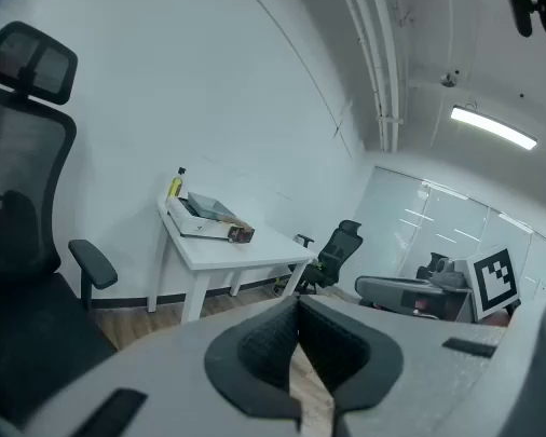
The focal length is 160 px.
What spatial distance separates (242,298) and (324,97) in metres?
2.282

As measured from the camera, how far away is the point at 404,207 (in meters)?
2.334

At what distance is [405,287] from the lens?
133mm

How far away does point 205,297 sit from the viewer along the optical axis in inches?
54.16

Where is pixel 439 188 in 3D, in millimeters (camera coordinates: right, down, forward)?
(2874, -541, 1962)

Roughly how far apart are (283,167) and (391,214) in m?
2.285

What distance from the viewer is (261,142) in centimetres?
117.2

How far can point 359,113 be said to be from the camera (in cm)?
212.0

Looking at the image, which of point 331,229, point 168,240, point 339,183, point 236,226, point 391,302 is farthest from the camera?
point 331,229

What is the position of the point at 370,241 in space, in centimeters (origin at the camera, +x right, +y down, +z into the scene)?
(176.1, 41.8, 261.9)

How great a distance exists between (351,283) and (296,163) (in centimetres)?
246.7

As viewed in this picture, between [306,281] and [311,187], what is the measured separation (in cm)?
114.0

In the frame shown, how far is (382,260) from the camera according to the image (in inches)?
96.05

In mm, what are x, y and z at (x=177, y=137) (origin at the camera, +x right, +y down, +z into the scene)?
(-518, -428, 772)

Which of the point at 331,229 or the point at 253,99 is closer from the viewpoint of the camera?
the point at 253,99

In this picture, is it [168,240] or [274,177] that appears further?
[274,177]

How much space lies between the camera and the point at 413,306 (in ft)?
0.395

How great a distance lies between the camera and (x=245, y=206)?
131.5 centimetres

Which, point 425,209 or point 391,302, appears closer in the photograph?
point 391,302

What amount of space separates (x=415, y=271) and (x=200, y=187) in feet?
10.652

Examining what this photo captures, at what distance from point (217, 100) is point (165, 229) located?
0.791 metres

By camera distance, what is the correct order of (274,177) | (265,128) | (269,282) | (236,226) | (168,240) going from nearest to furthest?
1. (236,226)
2. (168,240)
3. (265,128)
4. (274,177)
5. (269,282)

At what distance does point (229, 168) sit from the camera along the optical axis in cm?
107.7
